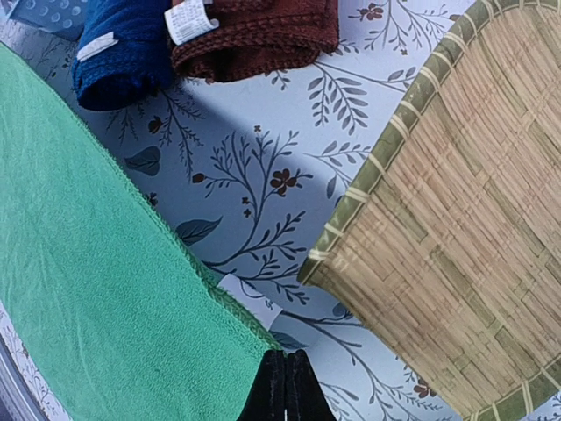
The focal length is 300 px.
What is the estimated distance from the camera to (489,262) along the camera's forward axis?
0.112m

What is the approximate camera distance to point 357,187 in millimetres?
111

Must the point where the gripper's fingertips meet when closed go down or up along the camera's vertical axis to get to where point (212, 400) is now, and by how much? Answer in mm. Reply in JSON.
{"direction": "down", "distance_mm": 68}

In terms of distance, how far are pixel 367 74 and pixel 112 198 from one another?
0.570ft

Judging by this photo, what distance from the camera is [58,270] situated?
20.1 cm

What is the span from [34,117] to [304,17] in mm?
266

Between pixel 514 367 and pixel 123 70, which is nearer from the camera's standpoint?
pixel 514 367

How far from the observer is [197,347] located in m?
0.155

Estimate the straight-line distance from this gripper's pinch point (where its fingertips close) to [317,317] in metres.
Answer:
0.057

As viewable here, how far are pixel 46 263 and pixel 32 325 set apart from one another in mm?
83

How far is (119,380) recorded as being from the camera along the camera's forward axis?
184 mm

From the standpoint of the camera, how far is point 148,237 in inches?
6.60

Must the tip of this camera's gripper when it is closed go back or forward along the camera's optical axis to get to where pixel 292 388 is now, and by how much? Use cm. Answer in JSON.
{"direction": "back", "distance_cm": 2.1}

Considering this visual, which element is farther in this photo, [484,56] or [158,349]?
[158,349]

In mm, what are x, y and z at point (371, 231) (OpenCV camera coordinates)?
(35, 9, 115)

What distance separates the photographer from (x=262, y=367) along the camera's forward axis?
79mm

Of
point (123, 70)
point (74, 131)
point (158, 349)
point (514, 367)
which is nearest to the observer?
point (514, 367)

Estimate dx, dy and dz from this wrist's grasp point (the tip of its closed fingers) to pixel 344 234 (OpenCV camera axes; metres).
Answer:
(0.023, -0.042, 0.021)

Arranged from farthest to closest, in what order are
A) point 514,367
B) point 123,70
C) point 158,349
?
1. point 158,349
2. point 123,70
3. point 514,367

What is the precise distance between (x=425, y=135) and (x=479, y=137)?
0.033 m

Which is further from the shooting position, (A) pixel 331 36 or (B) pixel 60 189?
(B) pixel 60 189

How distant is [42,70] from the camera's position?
9.27 inches

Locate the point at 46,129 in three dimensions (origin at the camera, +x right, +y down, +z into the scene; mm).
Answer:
(-210, -71, 204)

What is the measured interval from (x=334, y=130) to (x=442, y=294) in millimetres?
95

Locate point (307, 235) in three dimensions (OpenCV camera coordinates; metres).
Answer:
(0.013, 0.014, 0.151)

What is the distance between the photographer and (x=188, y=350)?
0.158m
